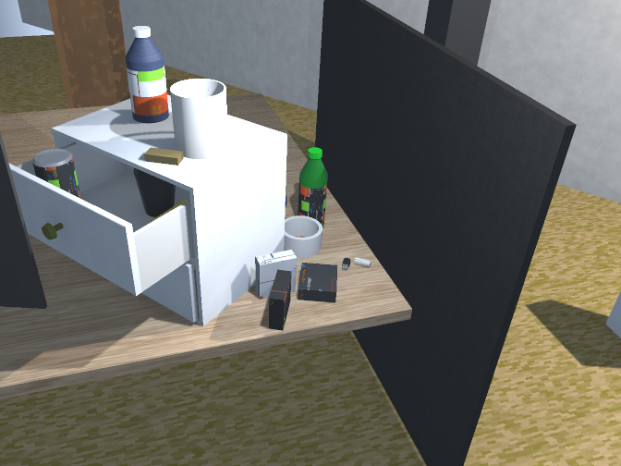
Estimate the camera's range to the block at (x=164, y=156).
94.4 centimetres
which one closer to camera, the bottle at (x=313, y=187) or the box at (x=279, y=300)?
the box
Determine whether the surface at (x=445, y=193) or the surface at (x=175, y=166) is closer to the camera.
the surface at (x=175, y=166)
